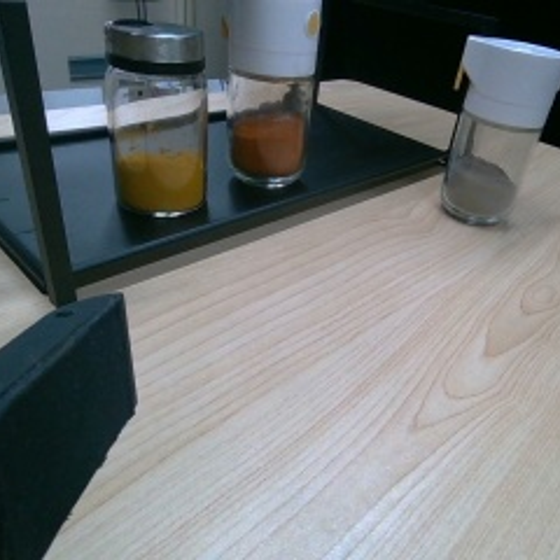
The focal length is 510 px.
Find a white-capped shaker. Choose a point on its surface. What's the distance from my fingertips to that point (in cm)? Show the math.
Where the fingertips would meet: at (360, 314), depth: about 11.4 cm
White-capped shaker: at (502, 129), depth: about 41.8 cm
Forward = object depth - fingertip depth = 41.8 - 11.4 = 30.4 cm
Right of the fingertips: about 14.4 cm
Down from the fingertips: about -13.3 cm
Total distance = sqrt(forward^2 + right^2 + down^2) = sqrt(30.4^2 + 14.4^2 + (-13.3)^2) = 36.2 cm
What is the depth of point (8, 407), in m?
0.061
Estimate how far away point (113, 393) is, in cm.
8.8
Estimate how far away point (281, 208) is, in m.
0.415
